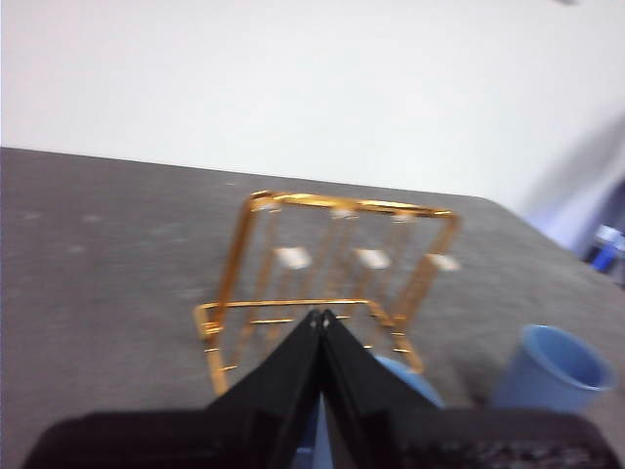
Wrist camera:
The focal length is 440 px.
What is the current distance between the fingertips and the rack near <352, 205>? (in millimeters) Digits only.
260

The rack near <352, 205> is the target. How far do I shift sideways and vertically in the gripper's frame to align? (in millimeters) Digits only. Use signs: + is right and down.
[28, 39]

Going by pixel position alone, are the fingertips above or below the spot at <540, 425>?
above

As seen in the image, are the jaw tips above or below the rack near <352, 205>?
below

